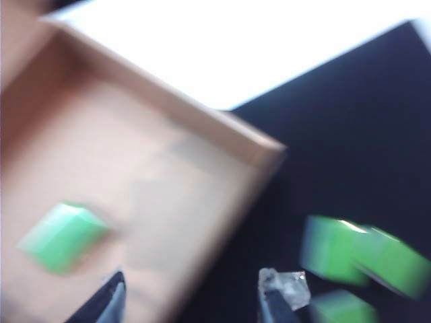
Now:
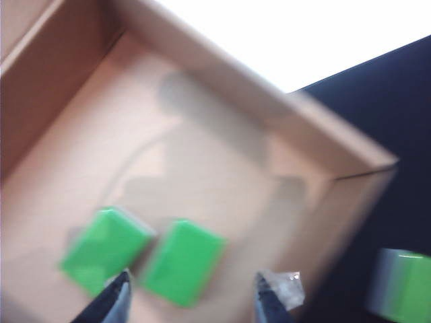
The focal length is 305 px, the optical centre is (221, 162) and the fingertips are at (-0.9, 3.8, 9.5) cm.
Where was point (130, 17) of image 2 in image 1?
[87, 59]
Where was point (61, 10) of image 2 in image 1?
[34, 57]
